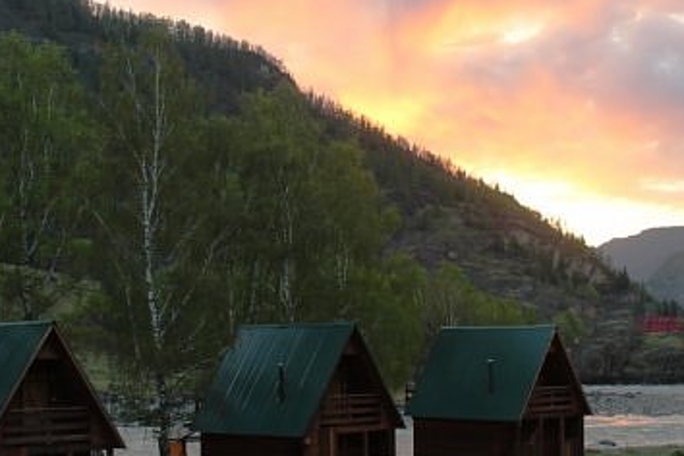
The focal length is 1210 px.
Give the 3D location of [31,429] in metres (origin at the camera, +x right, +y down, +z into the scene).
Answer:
(-7.66, 4.97, 30.67)

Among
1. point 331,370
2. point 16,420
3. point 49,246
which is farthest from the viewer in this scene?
point 49,246

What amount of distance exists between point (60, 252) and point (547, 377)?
18.9 meters

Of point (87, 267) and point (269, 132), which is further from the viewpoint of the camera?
point (269, 132)

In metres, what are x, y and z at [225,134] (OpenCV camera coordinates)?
(-4.28, -3.44, 44.45)

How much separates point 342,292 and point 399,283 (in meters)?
10.8

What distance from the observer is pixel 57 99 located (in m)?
52.2

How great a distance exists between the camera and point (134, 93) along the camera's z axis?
41.0 metres

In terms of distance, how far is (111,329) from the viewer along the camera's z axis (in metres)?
40.9

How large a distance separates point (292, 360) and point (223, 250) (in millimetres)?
6987

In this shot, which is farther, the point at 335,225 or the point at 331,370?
the point at 335,225

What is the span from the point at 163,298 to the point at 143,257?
1492 millimetres

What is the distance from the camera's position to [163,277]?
40.7 metres

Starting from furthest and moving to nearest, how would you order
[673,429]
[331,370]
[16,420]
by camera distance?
[673,429]
[331,370]
[16,420]

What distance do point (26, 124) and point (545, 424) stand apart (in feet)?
75.2

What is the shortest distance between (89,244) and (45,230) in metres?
7.92

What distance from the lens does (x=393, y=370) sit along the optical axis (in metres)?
55.9

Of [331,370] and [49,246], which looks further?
[49,246]

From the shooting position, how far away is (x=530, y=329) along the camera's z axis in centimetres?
4398

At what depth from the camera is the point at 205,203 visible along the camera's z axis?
41.2m

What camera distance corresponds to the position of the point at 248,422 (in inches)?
1503

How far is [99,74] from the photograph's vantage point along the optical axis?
135 feet

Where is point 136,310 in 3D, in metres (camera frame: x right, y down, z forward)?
(-6.78, 2.69, 40.52)
